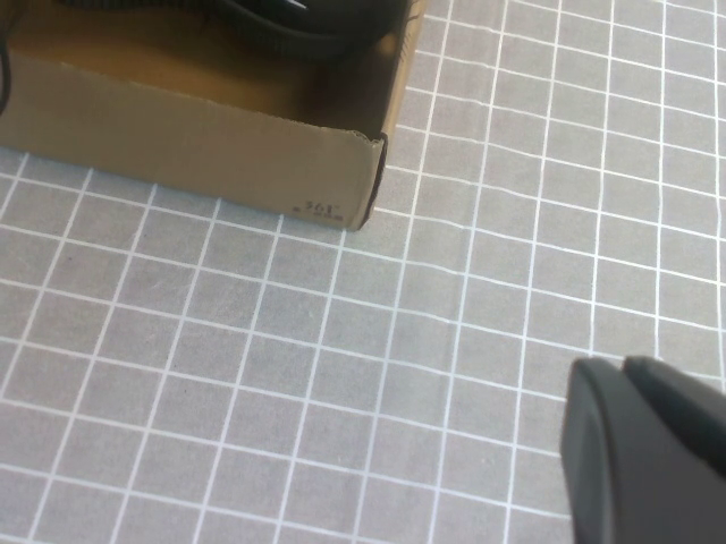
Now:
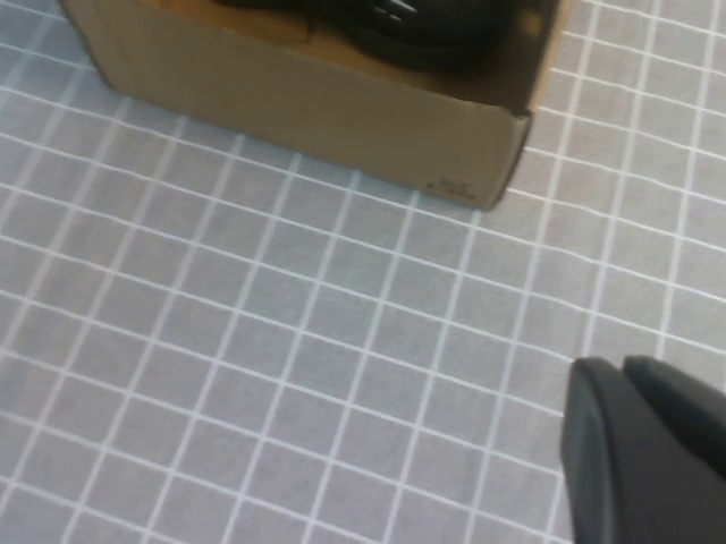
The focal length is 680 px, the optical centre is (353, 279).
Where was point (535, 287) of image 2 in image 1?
[403, 303]
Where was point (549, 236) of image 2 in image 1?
[414, 251]
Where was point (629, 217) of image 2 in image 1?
[487, 227]
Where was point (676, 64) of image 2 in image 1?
[523, 76]
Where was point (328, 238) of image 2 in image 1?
[191, 271]
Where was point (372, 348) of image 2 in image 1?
[243, 382]
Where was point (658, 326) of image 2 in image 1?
[520, 331]
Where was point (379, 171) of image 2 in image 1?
[238, 198]
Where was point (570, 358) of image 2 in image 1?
[440, 370]
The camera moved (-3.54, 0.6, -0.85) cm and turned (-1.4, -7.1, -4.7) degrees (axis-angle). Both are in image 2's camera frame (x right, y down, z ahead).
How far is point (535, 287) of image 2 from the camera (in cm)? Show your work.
Same point in image 1: (403, 303)
Lens distortion: small
With the camera's turn undone = (403, 303) rotated by (1.4, 7.1, 4.7) degrees = (487, 294)
Parallax in x = 487 - 535 = -48 px
Pixels from centre = 487 - 353 = 134 px
Depth = (focal length * move right - pixels from centre * move ahead) / parallax = (680 * (-3.54) - 134 * (-0.85)) / (-48) = (-2407.2 - (-113.9)) / (-48) = -2293.3 / (-48) = 47.8 cm
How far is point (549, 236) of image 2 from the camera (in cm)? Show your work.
Same point in image 1: (414, 251)
Lens distortion: small
With the camera's turn undone = (414, 251) rotated by (1.4, 7.1, 4.7) degrees = (503, 242)
Parallax in x = 503 - 549 = -46 px
Pixels from centre = 503 - 353 = 150 px
Depth = (focal length * move right - pixels from centre * move ahead) / parallax = (680 * (-3.54) - 150 * (-0.85)) / (-46) = (-2407.2 - (-127.5)) / (-46) = -2279.7 / (-46) = 49.6 cm
